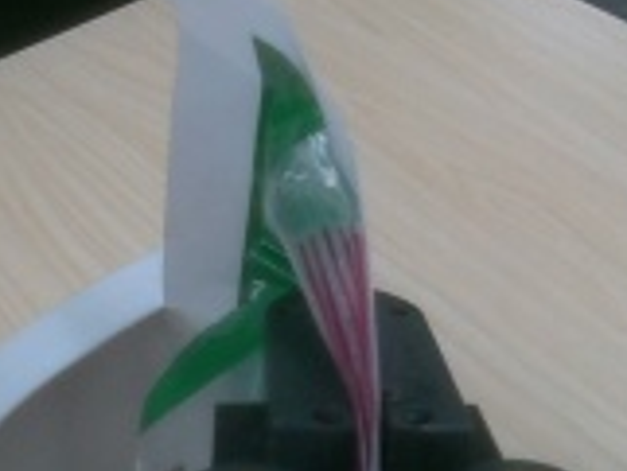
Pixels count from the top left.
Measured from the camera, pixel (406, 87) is 18.0 in away.
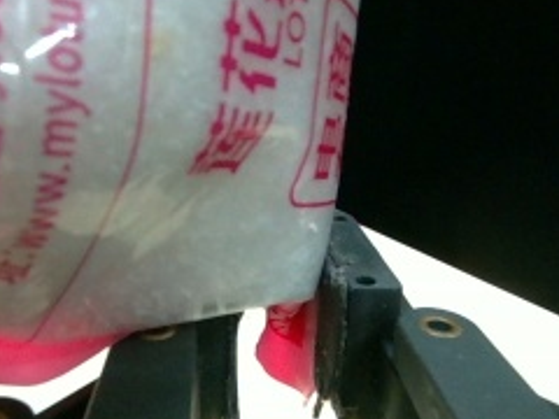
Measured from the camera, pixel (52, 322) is 2.5 in away.
